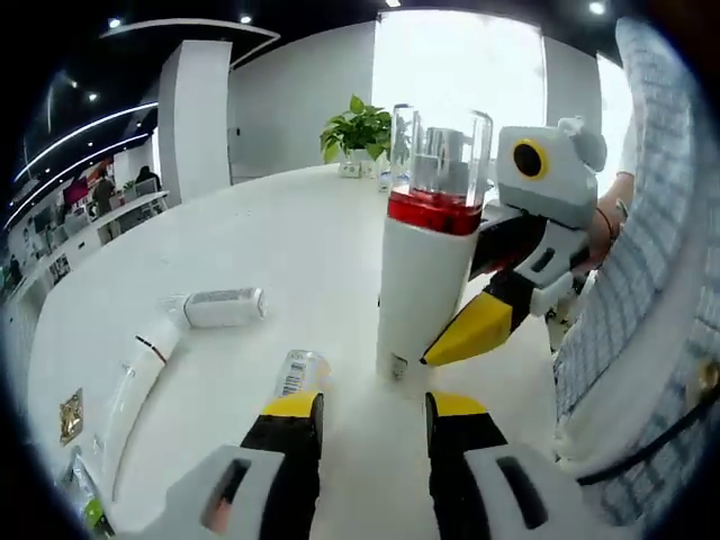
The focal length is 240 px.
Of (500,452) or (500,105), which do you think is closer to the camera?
(500,452)

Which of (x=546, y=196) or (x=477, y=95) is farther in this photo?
(x=477, y=95)

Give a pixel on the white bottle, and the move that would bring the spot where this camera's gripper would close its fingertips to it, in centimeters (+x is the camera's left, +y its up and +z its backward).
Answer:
[422,298], offset (-2.5, 4.4, 2.4)

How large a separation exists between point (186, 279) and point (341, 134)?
895 millimetres

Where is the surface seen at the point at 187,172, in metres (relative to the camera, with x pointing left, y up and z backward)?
(1.954, 1.178, -1.746)

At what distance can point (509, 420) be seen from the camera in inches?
4.97

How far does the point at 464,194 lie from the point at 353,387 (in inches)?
5.49

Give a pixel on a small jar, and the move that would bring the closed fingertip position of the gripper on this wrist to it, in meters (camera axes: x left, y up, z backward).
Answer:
(222, 307), offset (0.134, 0.028, -0.062)

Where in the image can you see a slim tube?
[135, 377]

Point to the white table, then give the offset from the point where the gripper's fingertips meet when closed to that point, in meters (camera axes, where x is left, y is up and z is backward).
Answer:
(282, 242), offset (0.137, 0.116, -0.231)

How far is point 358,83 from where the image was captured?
1.777 metres

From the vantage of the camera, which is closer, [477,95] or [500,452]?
[500,452]

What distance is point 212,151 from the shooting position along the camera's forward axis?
6.243ft

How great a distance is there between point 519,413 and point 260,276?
301mm

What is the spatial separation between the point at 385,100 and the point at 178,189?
233.4 cm

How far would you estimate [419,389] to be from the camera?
145 mm

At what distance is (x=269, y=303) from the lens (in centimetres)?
22.8

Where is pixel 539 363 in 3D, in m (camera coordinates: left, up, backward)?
(-0.153, -0.073, -0.166)

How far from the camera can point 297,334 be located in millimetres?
195

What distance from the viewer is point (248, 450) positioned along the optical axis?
2.15 inches

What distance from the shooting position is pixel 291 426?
73 mm
